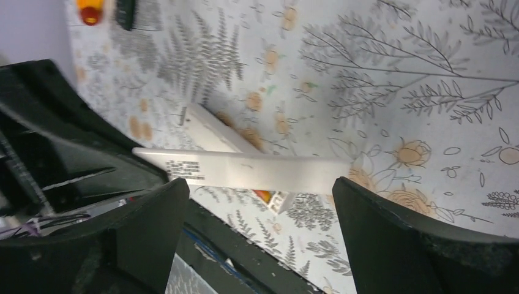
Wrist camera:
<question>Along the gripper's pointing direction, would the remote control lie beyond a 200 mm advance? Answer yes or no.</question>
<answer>yes</answer>
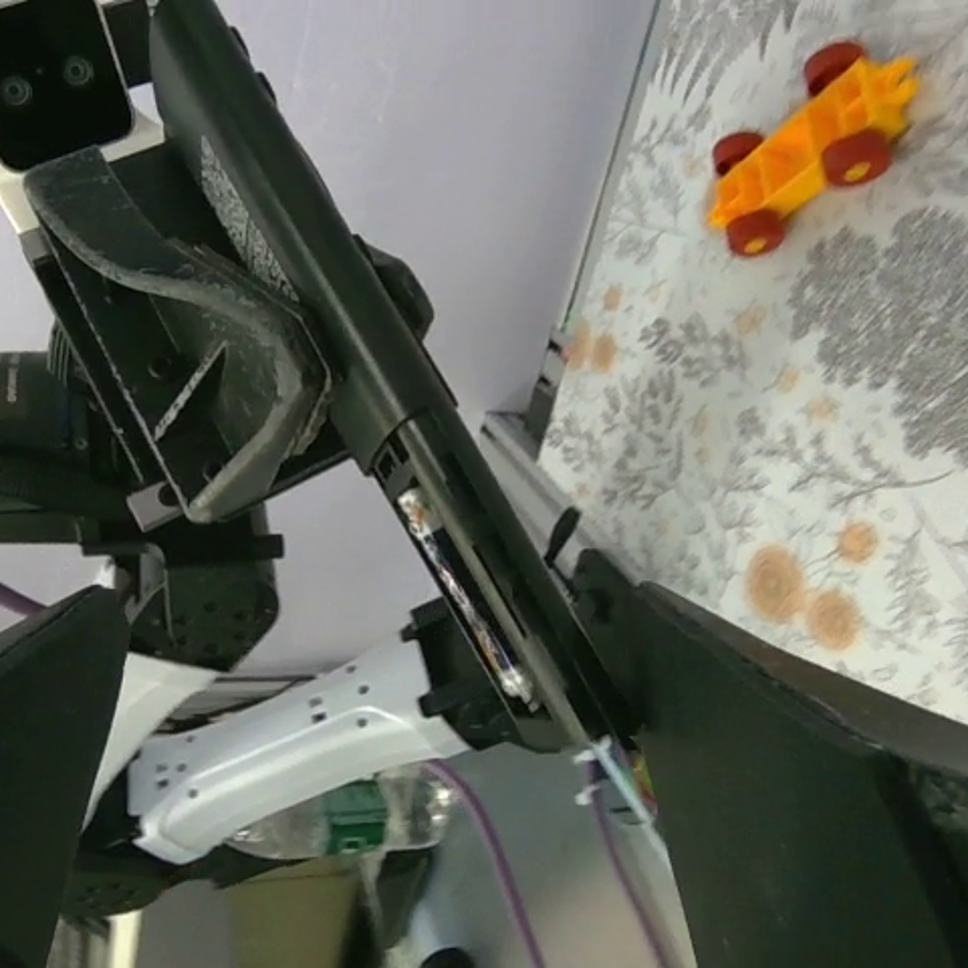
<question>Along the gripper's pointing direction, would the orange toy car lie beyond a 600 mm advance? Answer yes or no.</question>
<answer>no</answer>
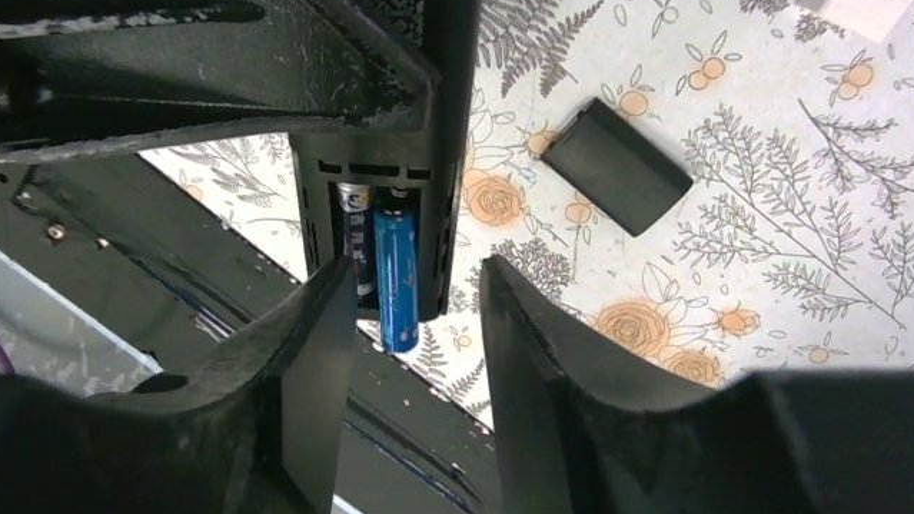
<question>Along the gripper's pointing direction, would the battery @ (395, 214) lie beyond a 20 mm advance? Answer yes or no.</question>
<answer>no</answer>
